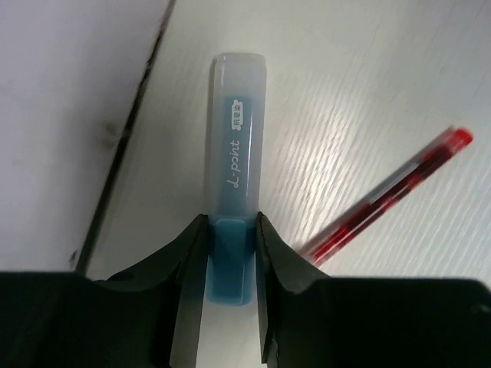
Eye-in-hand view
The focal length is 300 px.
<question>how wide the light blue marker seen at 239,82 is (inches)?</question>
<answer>Approx. 0.9 in</answer>
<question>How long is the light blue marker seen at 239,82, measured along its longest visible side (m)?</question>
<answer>Approx. 0.112 m</answer>
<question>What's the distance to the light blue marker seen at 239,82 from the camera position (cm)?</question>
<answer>Approx. 13.1 cm</answer>
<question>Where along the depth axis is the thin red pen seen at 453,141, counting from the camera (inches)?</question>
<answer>Approx. 5.8 in</answer>
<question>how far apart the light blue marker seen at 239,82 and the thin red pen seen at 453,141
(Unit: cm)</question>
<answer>Approx. 10.9 cm</answer>
